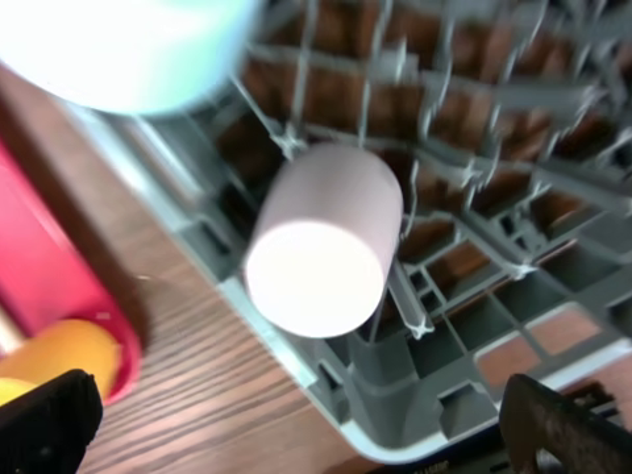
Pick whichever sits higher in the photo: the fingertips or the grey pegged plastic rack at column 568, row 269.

the grey pegged plastic rack at column 568, row 269

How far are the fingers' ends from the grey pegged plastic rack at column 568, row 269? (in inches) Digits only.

8.7

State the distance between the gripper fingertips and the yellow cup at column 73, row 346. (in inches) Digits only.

9.2

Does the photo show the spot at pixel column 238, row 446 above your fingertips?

no

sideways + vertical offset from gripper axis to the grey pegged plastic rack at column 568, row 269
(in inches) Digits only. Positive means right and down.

(6.2, 1.9)

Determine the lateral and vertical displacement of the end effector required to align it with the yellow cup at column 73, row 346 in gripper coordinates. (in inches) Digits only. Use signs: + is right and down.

(-5.7, 4.3)

